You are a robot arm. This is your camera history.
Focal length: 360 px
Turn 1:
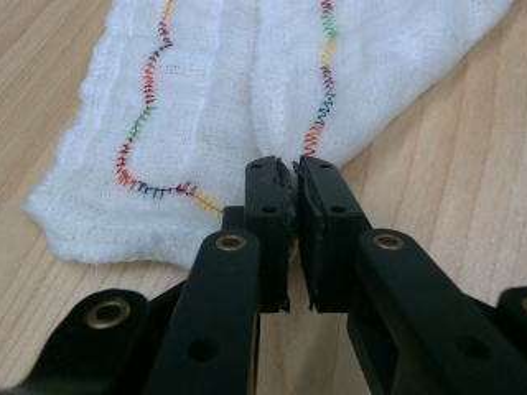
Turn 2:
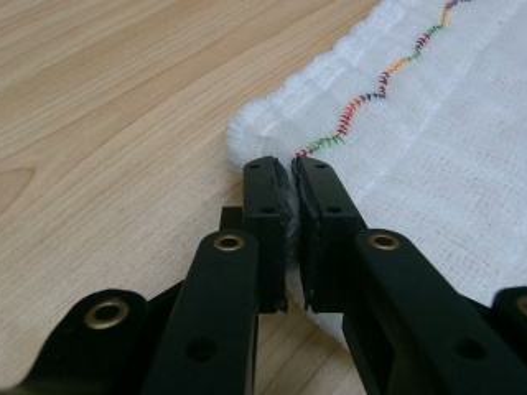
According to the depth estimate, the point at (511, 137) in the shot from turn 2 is 14.0 cm from the camera.
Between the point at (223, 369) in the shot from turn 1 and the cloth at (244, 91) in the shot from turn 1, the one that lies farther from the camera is the cloth at (244, 91) in the shot from turn 1.
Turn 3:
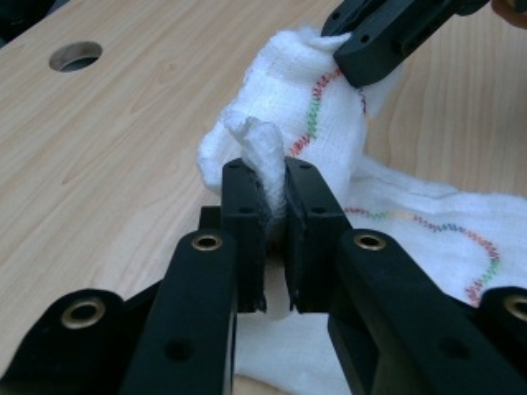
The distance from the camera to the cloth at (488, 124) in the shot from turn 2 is 14.4 cm.
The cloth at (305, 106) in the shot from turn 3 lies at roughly 13.6 cm from the camera.
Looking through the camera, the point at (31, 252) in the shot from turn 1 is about 12.4 cm away.
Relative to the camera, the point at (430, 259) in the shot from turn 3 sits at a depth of 19.1 cm.
